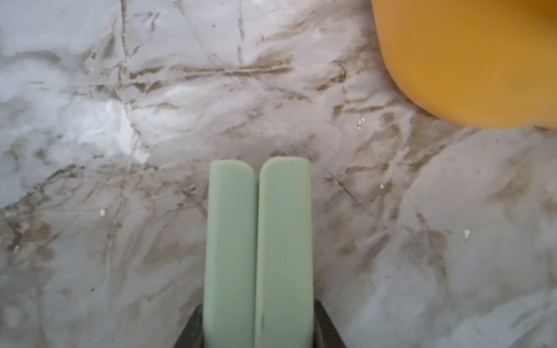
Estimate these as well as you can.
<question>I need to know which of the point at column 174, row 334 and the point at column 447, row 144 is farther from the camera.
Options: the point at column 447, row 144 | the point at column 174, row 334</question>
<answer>the point at column 447, row 144</answer>
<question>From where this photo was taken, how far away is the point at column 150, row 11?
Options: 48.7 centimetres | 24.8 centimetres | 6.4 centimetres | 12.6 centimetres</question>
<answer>12.6 centimetres</answer>
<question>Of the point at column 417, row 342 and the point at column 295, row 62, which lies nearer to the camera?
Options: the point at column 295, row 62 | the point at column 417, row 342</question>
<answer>the point at column 417, row 342</answer>
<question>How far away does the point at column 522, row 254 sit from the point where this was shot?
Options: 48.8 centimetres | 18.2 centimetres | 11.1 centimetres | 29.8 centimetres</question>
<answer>11.1 centimetres</answer>
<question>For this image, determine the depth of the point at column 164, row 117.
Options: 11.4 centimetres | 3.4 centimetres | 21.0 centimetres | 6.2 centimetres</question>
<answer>11.4 centimetres</answer>
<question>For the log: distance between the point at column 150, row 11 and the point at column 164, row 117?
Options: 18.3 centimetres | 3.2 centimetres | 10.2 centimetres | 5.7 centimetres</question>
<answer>5.7 centimetres</answer>
